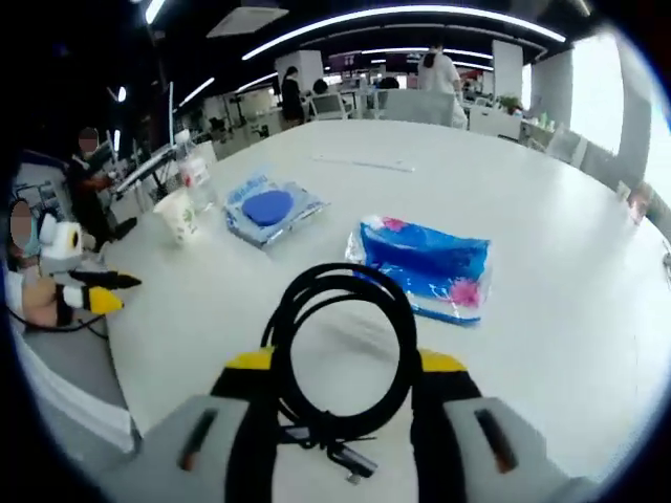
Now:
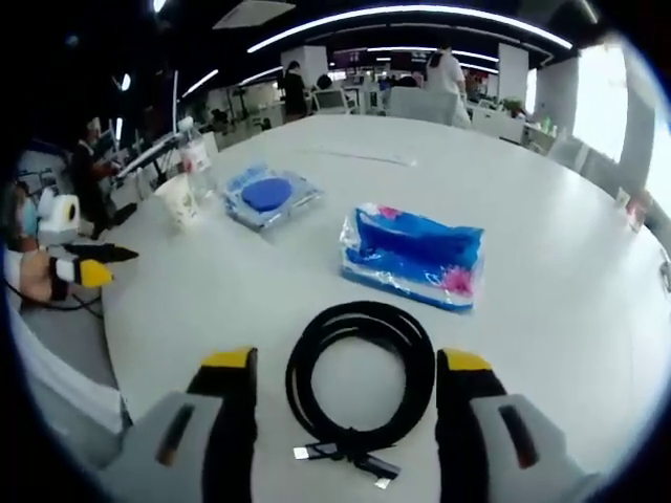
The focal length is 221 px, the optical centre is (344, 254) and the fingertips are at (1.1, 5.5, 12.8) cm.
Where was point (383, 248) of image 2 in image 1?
[389, 263]
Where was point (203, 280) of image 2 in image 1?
[207, 299]
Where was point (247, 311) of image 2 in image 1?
[254, 331]
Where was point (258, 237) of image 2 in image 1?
[261, 253]
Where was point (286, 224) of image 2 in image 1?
[288, 239]
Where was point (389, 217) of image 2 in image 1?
[394, 229]
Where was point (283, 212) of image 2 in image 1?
[285, 227]
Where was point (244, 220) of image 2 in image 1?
[246, 236]
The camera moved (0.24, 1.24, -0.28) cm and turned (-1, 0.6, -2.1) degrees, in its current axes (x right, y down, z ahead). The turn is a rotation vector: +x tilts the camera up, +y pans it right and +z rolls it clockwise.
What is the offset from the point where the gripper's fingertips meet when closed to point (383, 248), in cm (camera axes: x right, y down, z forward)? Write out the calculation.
In image 1: (389, 263)
Lens distortion: small
With the camera's turn undone = (389, 263) rotated by (1, -0.6, 2.1) degrees = (386, 261)
Parallax in y = 261 - 248 = 13 px
Pixels from centre = 261 - 254 = 7 px
Depth = (focal length · move down - pixels from centre · move ahead) / parallax = (221 · 1.24 - 7 · (-0.28)) / 13 = (274.04 - (-1.96)) / 13 = 276 / 13 = 21.2 cm
Right of the camera = (x - centre x) · depth / focal length = (383 - 344) · 21.2 / 221 = 3.7 cm
Down from the camera = (y - centre y) · depth / focal length = (248 - 254) · 21.2 / 221 = -0.6 cm
From the fingertips = (right, down, depth) - fingertips = (3.7, -0.6, 21.2) - (1.1, 5.5, 12.8) = (2.6, -6.1, 8.4) cm
Would closing now pinch that exact spot? no
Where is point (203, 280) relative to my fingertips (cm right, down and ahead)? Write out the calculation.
In image 1: (207, 299)
Lens distortion: too large to triangulate
Depth by eye ≈ 21.9 cm
Right of the camera ≈ -16.5 cm
Down from the camera ≈ 3.0 cm
From the fingertips = (right, down, depth) - fingertips = (-16.5, 3.0, 21.9) - (1.1, 5.5, 12.8) = (-17.6, -2.5, 9.1) cm
Would closing now pinch that exact spot? no
